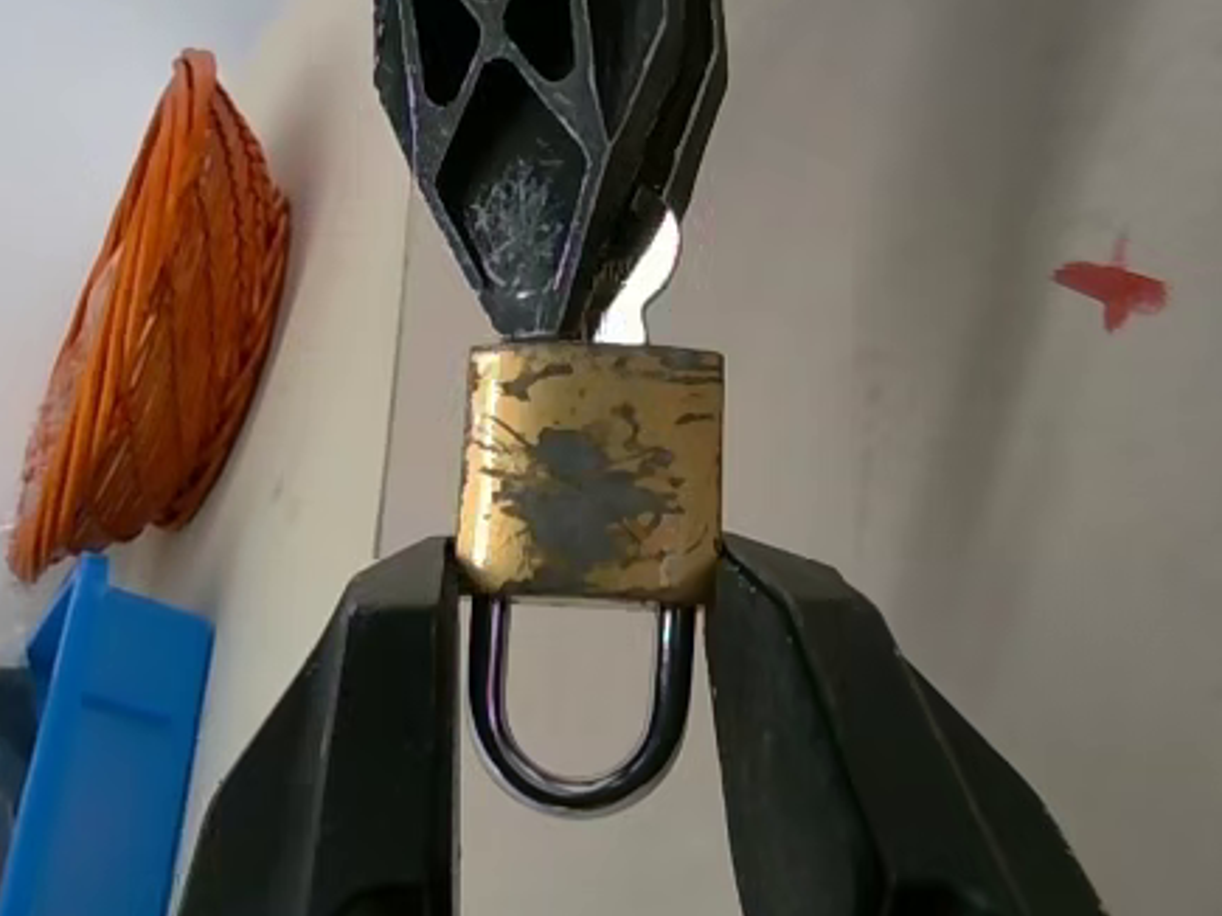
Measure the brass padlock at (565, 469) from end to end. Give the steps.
Physical size ≈ 2.1 cm
Edges: (465, 464), (721, 477)
Apparent size = sqrt((721 - 465)^2 + (477 - 464)^2) = 256 px
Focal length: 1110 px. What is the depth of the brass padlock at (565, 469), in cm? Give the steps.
Distance from the camera = focal length * physical size / apparent size = 1110 * 2.1 / 256 = 9.1 cm
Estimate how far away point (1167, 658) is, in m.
0.105
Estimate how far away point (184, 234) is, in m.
0.441
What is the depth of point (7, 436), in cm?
62.4
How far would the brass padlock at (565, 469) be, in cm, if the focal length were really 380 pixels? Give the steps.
Distance from the camera = focal length * physical size / apparent size = 380 * 2.1 / 256 = 3.1 cm
